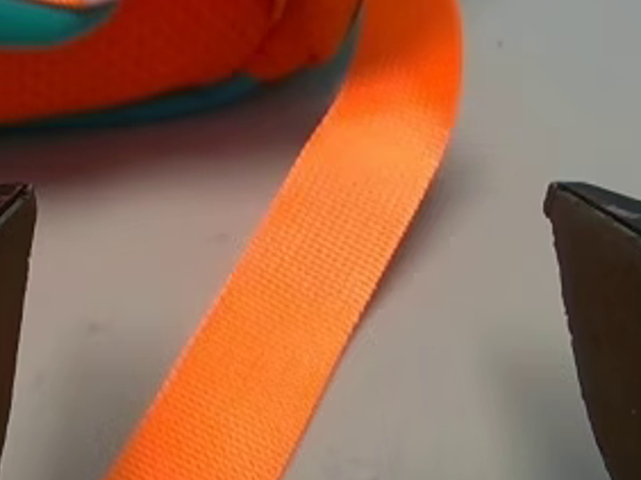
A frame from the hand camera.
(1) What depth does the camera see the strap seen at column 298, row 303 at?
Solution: 178 millimetres
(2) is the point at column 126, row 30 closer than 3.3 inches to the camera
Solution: no
